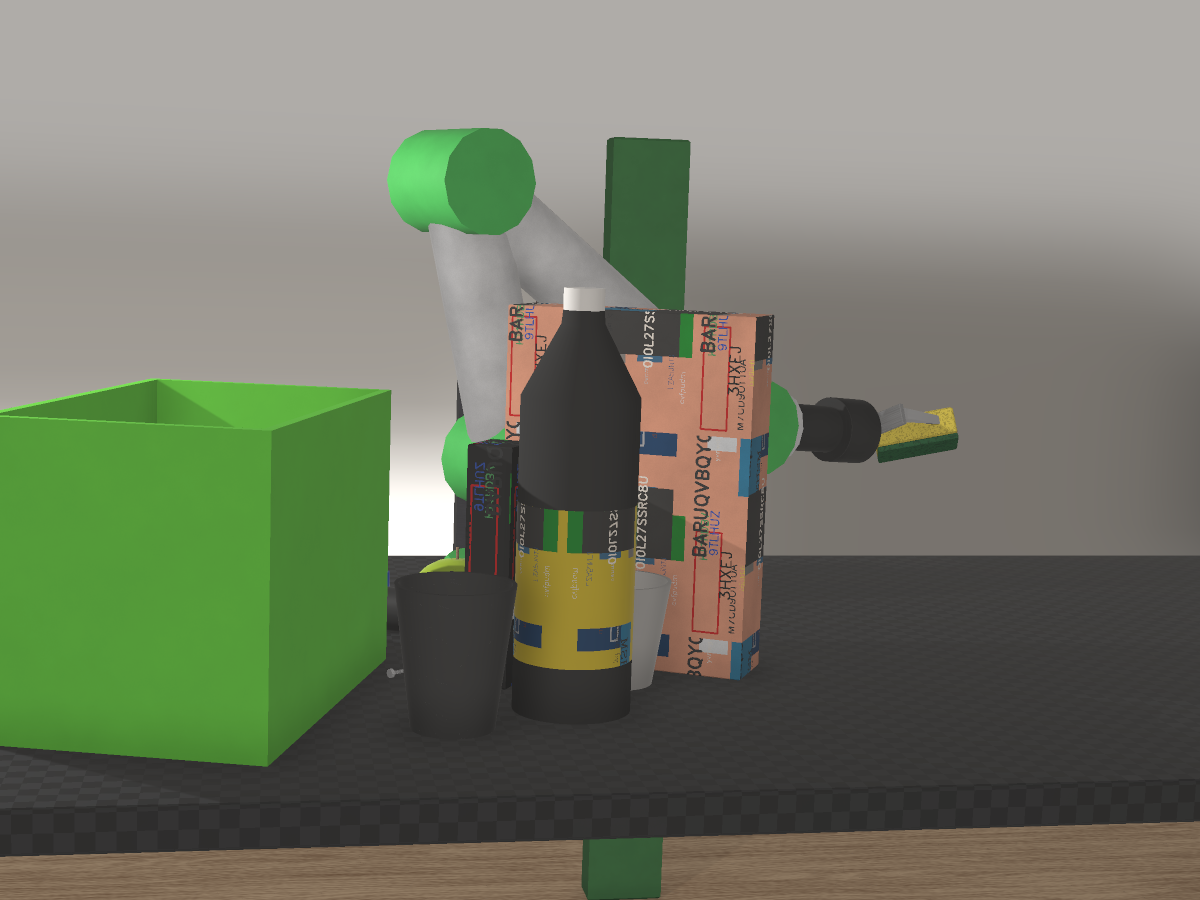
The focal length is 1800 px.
Nearer to camera: the sponge located at x=919, y=438, or the bottle located at x=576, y=524? Answer in a sentence.
Answer:
Between the sponge located at x=919, y=438 and the bottle located at x=576, y=524, the one more in the foreground is the bottle.
Along the viewing direction, how far away is the surface at x=675, y=302? Answer in a sentence.
Answer:
Seen from the camera, the surface at x=675, y=302 lies at a depth of 3.26 meters.
Measure how far the surface at x=346, y=540 and the sponge located at x=919, y=438 are from each other. Answer in a sentence.
Answer:
Taking depth into account, the surface at x=346, y=540 and the sponge located at x=919, y=438 are 0.88 meters apart.
Report the depth value at the surface at x=346, y=540. Answer in a sentence.
Answer:
From where the picture was taken, the surface at x=346, y=540 is about 1.33 meters away.
So how far away from us is the surface at x=728, y=413 in this picture? Answer in a sentence.
Answer:
In this image, the depth of the surface at x=728, y=413 is roughly 1.41 meters.
Compute the depth of the surface at x=581, y=527 in camera coordinates. Answer in a sentence.
Answer:
The photo places the surface at x=581, y=527 at a depth of 1.28 meters.
Range to the surface at x=220, y=737? Tell me briefly.
Answer:
The surface at x=220, y=737 is at a depth of 1.17 meters.
